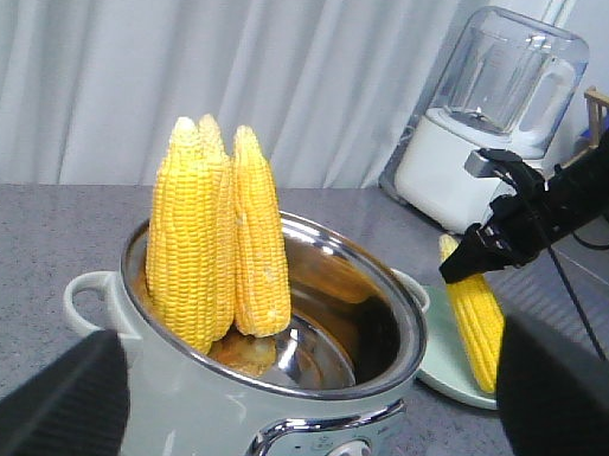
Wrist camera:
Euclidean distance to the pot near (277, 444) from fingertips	9.8 inches
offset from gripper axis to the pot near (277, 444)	0.7 inches left, 7.2 inches down
